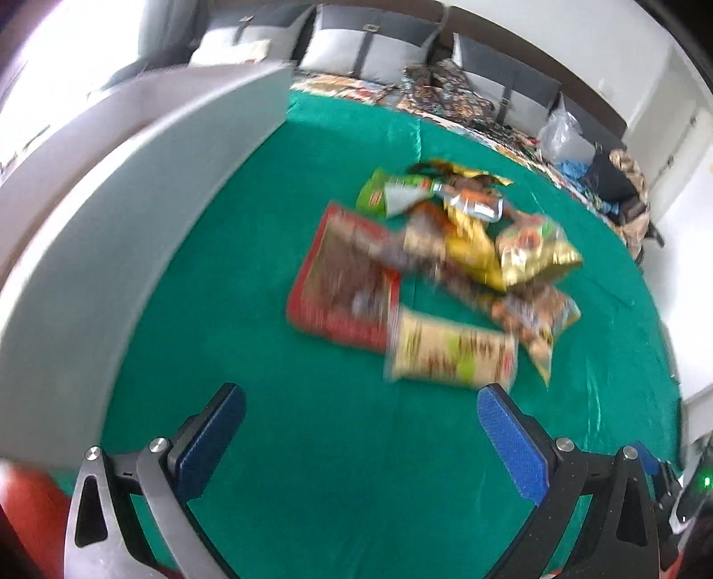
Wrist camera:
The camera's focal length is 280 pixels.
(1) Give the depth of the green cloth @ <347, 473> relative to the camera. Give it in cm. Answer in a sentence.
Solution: The green cloth @ <347, 473> is at a depth of 13.7 centimeters.
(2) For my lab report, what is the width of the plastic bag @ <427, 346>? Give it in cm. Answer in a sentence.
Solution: The width of the plastic bag @ <427, 346> is 4.2 centimeters.
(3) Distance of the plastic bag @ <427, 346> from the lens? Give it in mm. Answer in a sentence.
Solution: From where the picture was taken, the plastic bag @ <427, 346> is about 169 millimeters away.
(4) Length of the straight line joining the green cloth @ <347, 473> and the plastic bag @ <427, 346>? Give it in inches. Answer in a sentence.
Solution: The straight-line distance between the green cloth @ <347, 473> and the plastic bag @ <427, 346> is 3.6 inches.
